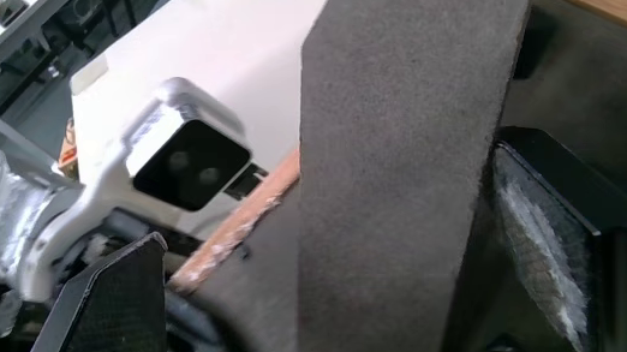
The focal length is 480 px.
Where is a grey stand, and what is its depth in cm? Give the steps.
Position in the image: (407, 130)
Edge pixels: (300, 113), (486, 161)
Span in the image = √((486 - 300)² + (161 - 113)²) = 192 px
True span ≈ 3.6 cm
Depth = focal length · true span / span in the image = 480 · 3.6 / 192 = 9.0 cm
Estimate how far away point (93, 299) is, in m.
0.078
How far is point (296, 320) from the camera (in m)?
0.121
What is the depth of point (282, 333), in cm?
13.1
